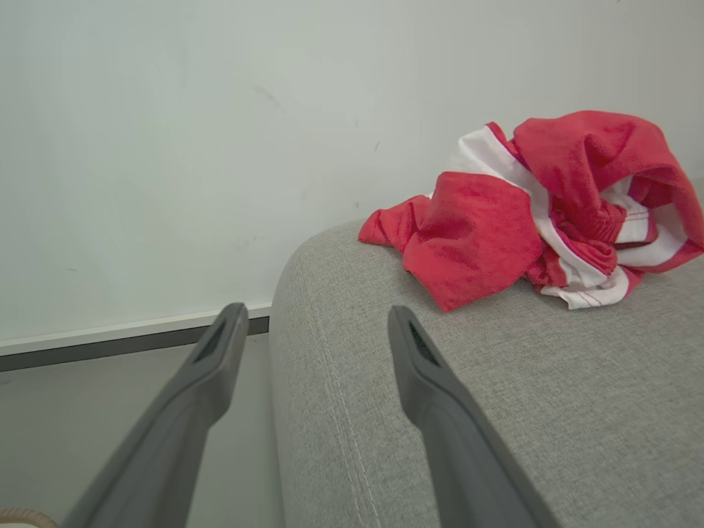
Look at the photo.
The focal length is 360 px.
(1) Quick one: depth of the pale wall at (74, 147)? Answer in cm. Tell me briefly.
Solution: From the viewpoint of this photo, the pale wall at (74, 147) is 46.7 cm away.
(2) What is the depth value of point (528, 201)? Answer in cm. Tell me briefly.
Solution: From the viewpoint of this photo, point (528, 201) is 22.2 cm away.
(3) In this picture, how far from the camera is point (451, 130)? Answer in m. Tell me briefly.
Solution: From the lens, point (451, 130) is about 0.603 m away.
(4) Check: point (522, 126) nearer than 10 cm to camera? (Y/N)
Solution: N
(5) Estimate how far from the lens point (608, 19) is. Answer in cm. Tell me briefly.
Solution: The camera sees point (608, 19) at a depth of 57.2 cm.
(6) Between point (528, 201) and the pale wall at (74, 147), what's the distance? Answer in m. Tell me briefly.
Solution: Between point (528, 201) and the pale wall at (74, 147), the distance is 0.561 m.
